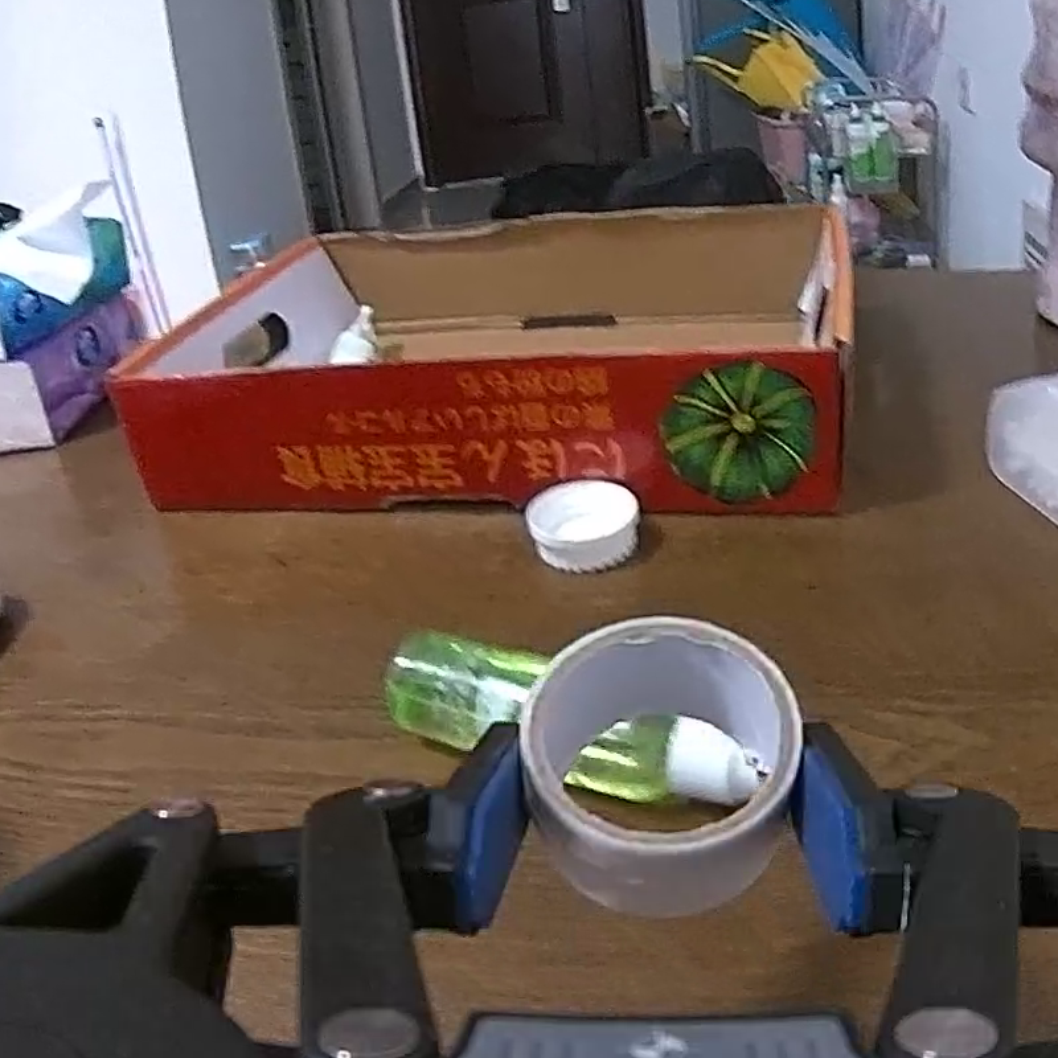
Q: Camera-to-red cardboard box at (x=669, y=356) range?
a: 36.4 centimetres b: 75.4 centimetres
A: a
Q: Grasp planning: width of the white lid at (x=581, y=523)?
a: 8.3 centimetres b: 4.4 centimetres
A: b
Q: So how far away from us is the green bottle at (x=448, y=684) in this picture?
a: 84.7 centimetres b: 27.5 centimetres c: 148.6 centimetres d: 48.3 centimetres
A: b
Q: From the camera, how far is the white lid at (x=581, y=523)?
a: 20.3 centimetres b: 38.0 centimetres
A: b
Q: Quick check: how far is the white lid at (x=581, y=523) from the red cardboard box at (x=669, y=356)?
a: 5.0 centimetres b: 7.2 centimetres
A: b
